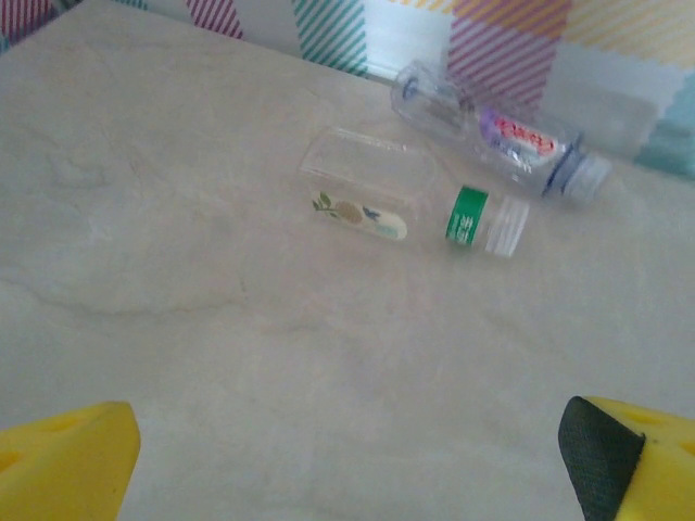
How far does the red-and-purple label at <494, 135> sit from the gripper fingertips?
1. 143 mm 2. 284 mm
2
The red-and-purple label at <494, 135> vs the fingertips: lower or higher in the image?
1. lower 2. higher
2
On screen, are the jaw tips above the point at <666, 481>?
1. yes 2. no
1
